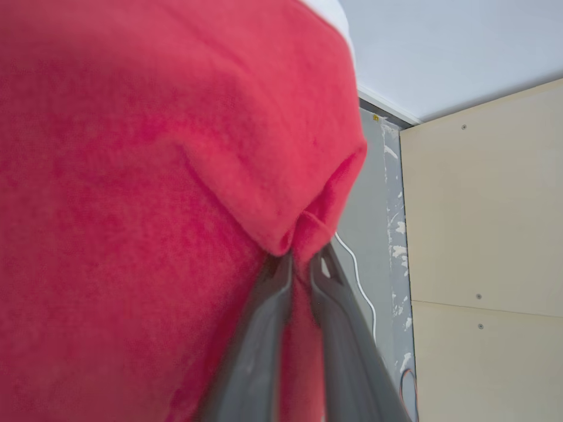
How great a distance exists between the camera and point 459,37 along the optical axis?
0.545m

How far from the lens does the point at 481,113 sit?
0.738m

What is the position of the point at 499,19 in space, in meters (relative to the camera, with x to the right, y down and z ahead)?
(0.402, -0.357, 0.499)

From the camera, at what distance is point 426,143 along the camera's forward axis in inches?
33.82

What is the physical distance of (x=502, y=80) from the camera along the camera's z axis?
658mm

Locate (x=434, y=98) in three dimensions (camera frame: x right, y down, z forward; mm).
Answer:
(411, -303, 746)

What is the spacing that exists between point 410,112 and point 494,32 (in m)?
0.295

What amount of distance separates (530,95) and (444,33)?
31.8 cm

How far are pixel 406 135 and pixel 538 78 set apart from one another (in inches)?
14.22

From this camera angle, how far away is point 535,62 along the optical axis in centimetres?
58.8

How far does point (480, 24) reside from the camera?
515mm

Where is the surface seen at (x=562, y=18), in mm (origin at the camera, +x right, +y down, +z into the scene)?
(516, -360, 474)

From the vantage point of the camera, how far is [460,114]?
0.781 meters

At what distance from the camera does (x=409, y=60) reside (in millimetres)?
612

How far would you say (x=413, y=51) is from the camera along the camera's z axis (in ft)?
1.934
